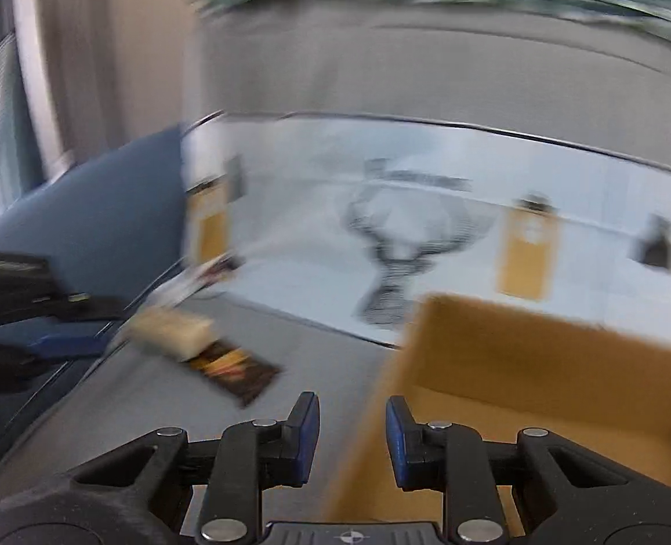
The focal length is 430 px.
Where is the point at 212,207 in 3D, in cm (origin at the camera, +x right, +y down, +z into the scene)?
(-16.1, -8.6, 54.9)

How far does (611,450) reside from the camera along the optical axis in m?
0.28

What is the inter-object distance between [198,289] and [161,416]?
210mm

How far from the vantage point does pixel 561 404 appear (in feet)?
1.01

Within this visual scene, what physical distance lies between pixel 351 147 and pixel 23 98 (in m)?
0.67

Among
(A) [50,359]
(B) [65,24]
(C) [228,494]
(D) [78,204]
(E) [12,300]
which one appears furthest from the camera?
(B) [65,24]

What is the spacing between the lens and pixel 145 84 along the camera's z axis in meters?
0.87

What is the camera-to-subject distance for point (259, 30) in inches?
21.53

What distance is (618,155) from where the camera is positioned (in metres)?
0.43

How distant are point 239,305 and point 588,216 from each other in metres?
0.43

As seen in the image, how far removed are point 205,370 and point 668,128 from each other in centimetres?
59.4

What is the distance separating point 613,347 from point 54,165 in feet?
2.95

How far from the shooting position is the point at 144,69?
0.85m

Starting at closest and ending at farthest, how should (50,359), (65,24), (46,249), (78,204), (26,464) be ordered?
1. (50,359)
2. (26,464)
3. (46,249)
4. (78,204)
5. (65,24)

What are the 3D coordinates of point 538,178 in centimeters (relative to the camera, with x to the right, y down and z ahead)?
(24.1, -11.6, 47.2)

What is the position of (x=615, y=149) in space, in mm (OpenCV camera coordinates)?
(331, -154, 426)

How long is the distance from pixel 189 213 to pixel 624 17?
1.982 ft

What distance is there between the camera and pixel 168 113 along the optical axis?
883 millimetres

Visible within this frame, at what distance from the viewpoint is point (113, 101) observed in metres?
0.88

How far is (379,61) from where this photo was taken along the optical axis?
0.51 meters

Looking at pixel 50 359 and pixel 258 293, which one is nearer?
pixel 50 359

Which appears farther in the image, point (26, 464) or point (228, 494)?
point (26, 464)

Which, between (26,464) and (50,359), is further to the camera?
(26,464)
